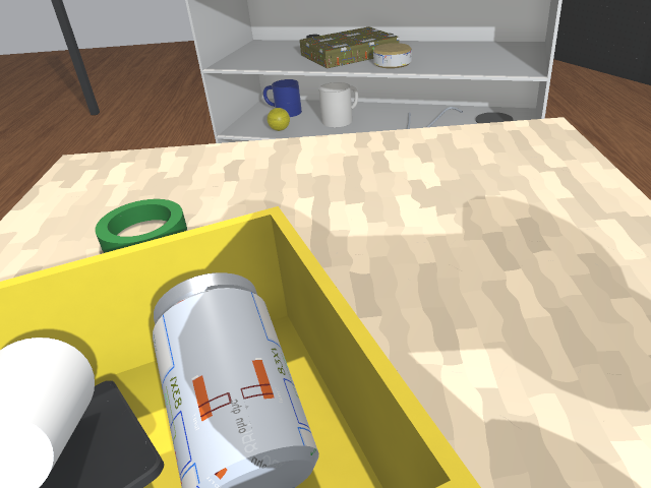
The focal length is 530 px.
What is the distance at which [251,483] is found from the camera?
1.067ft

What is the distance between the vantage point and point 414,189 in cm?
72.8

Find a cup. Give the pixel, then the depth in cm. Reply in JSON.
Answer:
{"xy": [19, 416], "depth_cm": 30.3}

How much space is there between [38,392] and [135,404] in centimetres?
13.5

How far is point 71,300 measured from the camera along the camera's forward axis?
1.430ft

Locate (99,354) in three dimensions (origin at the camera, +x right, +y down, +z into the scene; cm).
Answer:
(-19.5, 9.5, 47.0)

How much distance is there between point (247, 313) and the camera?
37.9 centimetres

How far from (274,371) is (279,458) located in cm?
5.8

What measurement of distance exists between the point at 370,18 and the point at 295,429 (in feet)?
4.06

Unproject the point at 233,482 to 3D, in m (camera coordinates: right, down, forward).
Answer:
(-0.053, 0.138, 0.312)

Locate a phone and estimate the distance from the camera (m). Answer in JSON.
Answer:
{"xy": [107, 447], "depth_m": 0.365}

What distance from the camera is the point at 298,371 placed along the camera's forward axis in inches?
18.46

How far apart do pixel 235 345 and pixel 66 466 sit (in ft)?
0.45

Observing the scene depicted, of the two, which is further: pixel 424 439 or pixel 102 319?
pixel 102 319

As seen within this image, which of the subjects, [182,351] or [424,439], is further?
[182,351]

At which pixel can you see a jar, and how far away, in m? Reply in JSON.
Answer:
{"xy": [229, 388], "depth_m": 0.334}

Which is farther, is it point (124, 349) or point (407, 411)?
point (124, 349)

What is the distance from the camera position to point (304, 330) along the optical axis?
47.3 centimetres

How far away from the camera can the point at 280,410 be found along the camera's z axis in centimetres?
33.5

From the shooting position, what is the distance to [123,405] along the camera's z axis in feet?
1.34
